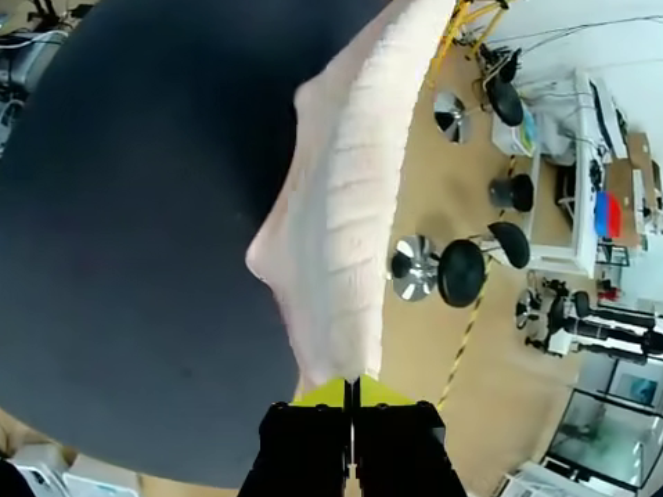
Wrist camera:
From the lens, the point at column 195, row 356 is about 40 centimeters away.
From the camera's viewpoint, the closer of the point at column 186, row 355 and the point at column 558, row 136 is the point at column 186, row 355.
The depth of the point at column 604, row 301 is 279 centimeters.
The camera sees the point at column 251, row 87 at a depth of 43 centimeters.
